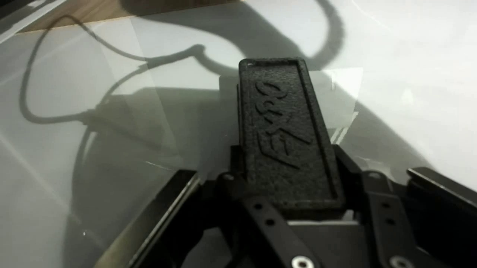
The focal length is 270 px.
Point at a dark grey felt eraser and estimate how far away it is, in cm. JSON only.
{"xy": [288, 155], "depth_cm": 14.4}
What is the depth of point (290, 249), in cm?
7.2
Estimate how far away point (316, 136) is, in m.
0.15
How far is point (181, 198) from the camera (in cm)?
10.5
